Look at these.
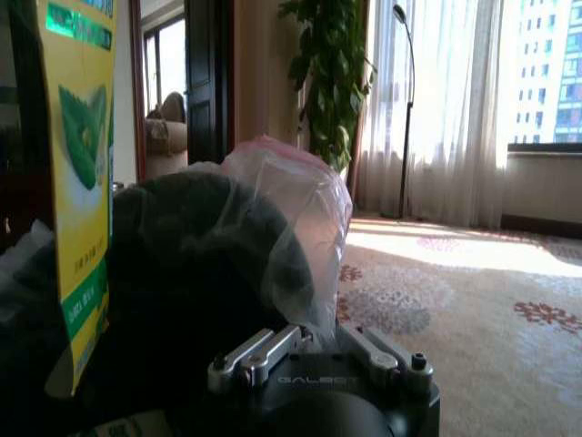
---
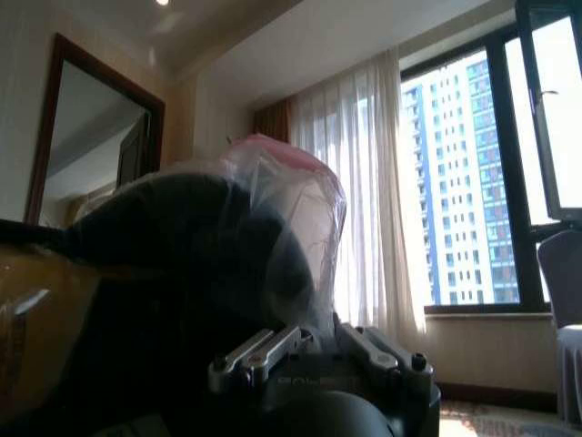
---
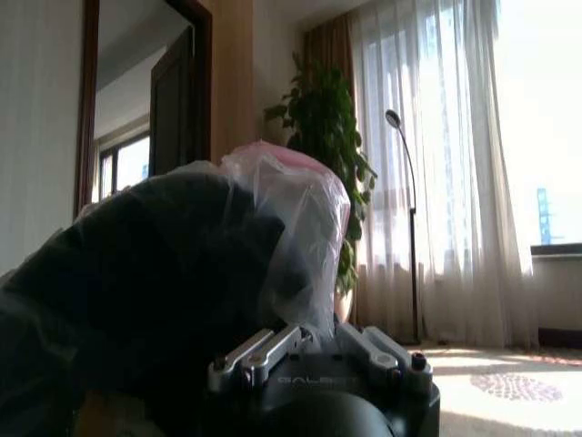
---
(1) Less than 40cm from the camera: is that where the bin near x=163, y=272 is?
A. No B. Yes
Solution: B.
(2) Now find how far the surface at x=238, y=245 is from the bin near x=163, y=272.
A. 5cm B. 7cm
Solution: A.
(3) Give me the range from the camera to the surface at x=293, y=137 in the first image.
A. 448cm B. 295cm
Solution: B.
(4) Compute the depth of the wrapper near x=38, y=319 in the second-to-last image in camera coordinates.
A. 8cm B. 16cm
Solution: B.
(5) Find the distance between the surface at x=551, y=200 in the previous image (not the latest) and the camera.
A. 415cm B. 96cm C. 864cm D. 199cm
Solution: D.
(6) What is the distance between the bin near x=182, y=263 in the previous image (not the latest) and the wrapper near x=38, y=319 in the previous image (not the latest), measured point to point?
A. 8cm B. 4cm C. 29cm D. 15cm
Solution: A.
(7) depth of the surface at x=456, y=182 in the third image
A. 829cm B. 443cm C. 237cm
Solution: C.
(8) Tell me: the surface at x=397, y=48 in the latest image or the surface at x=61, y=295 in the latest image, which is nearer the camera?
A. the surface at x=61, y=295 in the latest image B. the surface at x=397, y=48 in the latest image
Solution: A.
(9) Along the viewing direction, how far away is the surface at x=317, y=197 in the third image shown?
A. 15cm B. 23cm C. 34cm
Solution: B.
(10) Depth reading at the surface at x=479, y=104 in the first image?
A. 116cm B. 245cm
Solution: B.
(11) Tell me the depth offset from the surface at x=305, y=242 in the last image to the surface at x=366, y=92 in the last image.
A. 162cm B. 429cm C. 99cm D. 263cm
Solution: D.
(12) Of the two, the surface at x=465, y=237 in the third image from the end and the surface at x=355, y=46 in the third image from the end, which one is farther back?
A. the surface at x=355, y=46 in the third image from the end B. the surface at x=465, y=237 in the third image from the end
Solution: A.
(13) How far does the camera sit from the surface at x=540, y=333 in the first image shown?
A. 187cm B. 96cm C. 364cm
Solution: B.
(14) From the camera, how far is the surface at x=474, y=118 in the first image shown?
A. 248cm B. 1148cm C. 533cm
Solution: A.
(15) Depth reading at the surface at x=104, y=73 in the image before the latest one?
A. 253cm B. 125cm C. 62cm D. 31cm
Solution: A.
